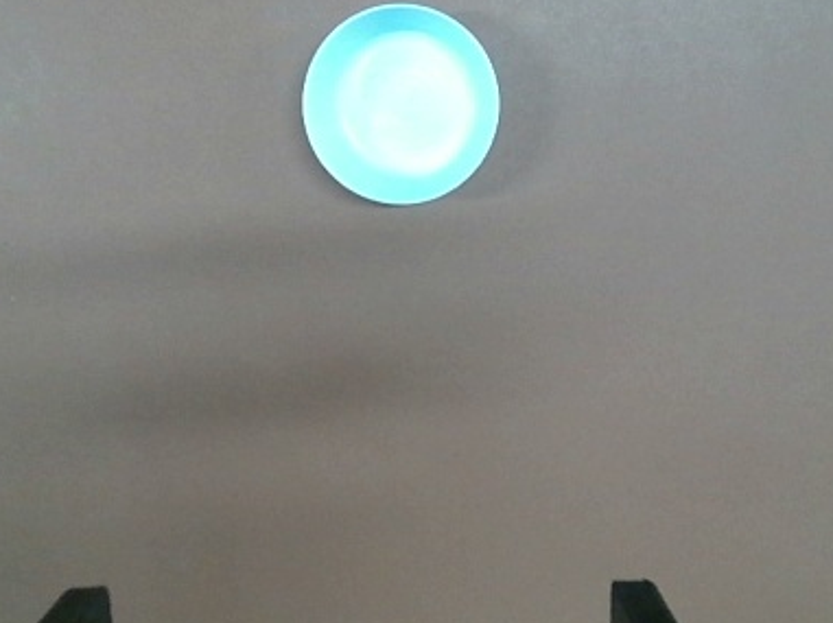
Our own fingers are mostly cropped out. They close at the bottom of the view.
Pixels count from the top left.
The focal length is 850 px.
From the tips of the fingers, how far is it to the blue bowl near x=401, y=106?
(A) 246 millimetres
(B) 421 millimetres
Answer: (B) 421 millimetres
